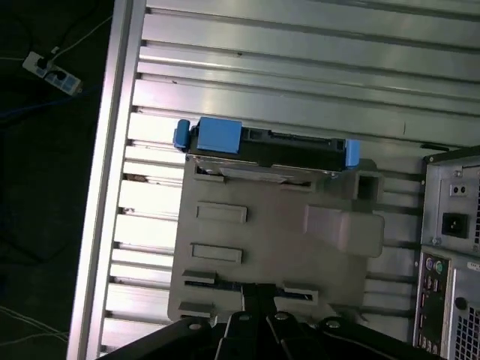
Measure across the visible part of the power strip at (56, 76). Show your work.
Actual size: about 23.7 cm
Edges: (26, 58), (80, 91)
Apparent size = sqrt((80 - 26)^2 + (91 - 58)^2) = 63 px
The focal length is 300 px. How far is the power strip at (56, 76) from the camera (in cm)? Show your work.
Distance = focal length * actual size / apparent size = 300 * 23.7 / 63 = 112.9 cm
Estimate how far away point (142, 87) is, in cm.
34.7
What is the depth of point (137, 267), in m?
0.342
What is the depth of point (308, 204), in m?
0.334
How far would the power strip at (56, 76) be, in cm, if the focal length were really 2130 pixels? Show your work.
Distance = focal length * actual size / apparent size = 2130 * 23.7 / 63 = 801.3 cm
